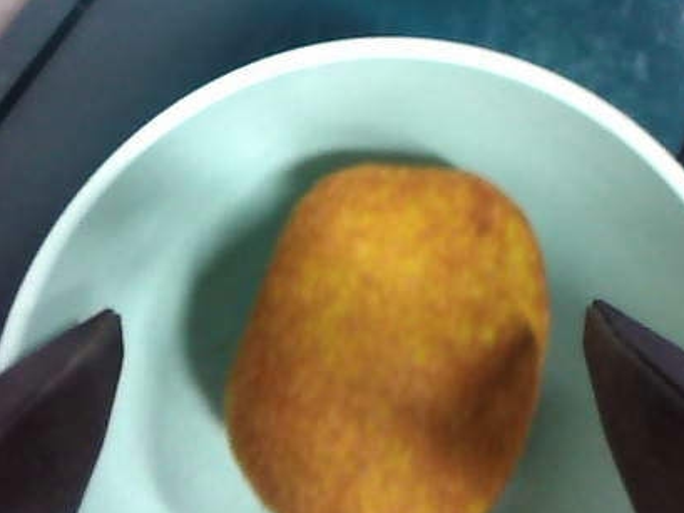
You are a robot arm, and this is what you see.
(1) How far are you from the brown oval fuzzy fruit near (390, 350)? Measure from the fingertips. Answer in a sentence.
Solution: Measured from the fingertips, the brown oval fuzzy fruit near (390, 350) is 0.006 meters away.
